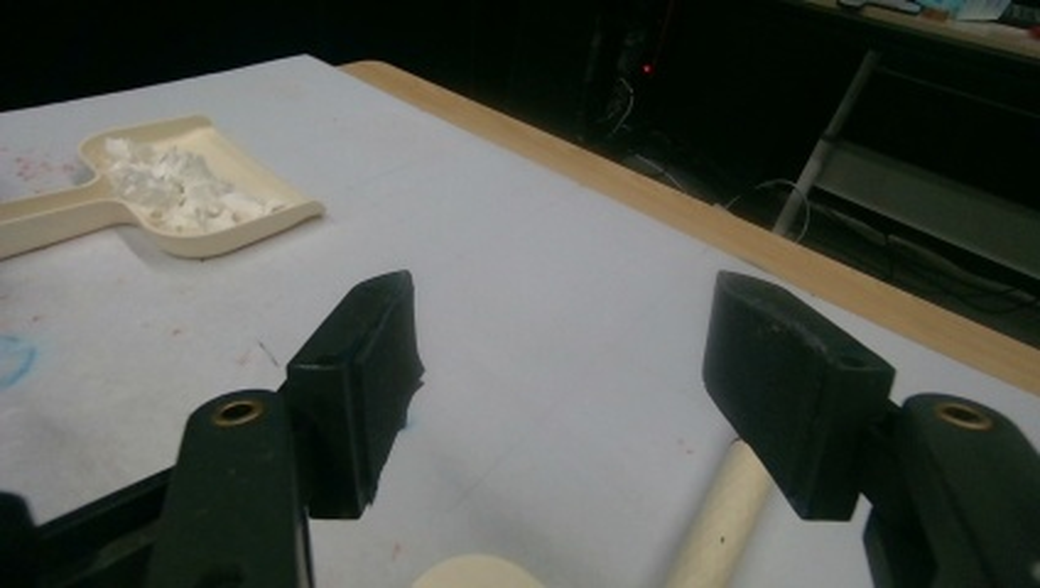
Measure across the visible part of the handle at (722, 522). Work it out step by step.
Actual size ≈ 2.2 cm
Opposite edges: (701, 512), (749, 535)
Size in the image = sqrt((749 - 701)^2 + (535 - 512)^2) = 53 px
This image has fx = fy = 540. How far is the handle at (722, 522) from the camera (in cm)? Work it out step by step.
Distance = focal length * actual size / size in the image = 540 * 2.2 / 53 = 22.4 cm
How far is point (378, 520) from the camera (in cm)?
22.0
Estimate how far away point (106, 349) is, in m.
0.270
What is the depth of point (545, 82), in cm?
163.7
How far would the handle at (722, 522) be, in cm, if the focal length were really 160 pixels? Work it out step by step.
Distance = focal length * actual size / size in the image = 160 * 2.2 / 53 = 6.6 cm
